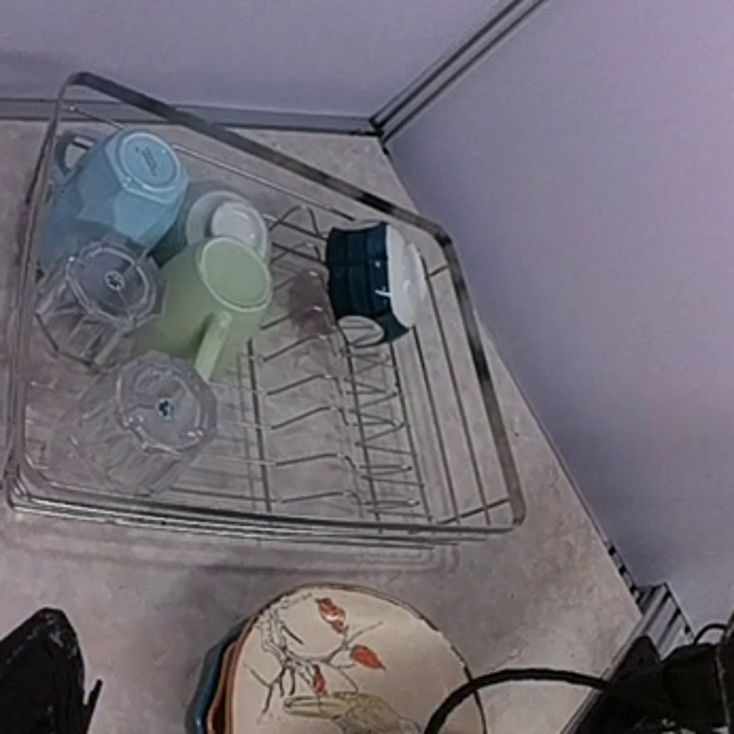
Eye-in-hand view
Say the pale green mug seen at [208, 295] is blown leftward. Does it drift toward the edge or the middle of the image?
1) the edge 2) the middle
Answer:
1) the edge
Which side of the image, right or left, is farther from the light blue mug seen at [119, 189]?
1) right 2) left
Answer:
1) right
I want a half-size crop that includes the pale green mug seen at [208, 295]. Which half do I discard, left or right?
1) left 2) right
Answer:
2) right
